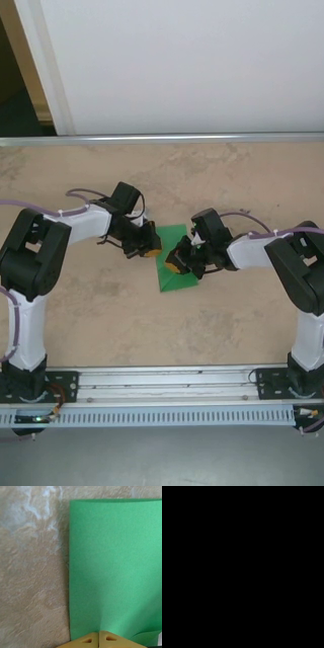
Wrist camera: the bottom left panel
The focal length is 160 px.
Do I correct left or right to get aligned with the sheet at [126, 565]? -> right
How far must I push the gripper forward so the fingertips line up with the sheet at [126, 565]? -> roughly 0.009 metres
